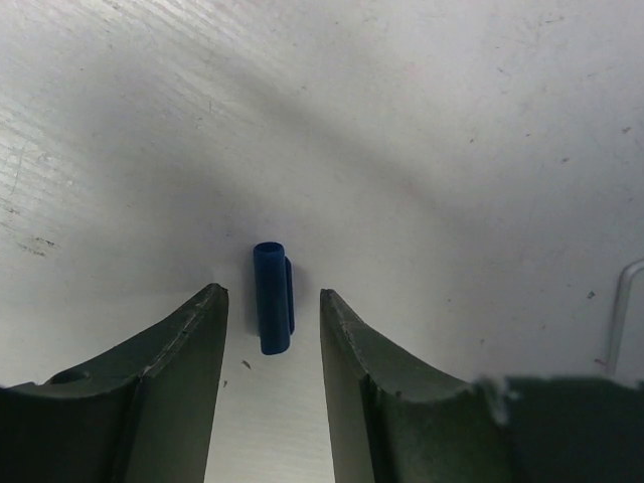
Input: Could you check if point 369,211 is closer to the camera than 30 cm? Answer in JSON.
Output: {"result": true}
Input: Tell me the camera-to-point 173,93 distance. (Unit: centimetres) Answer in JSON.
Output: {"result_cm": 12.5}
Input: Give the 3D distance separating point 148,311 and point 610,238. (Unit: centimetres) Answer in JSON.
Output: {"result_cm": 22.1}
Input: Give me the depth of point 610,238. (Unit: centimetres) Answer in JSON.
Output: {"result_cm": 22.9}
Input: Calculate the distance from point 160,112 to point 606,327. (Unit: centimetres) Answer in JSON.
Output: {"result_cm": 26.1}
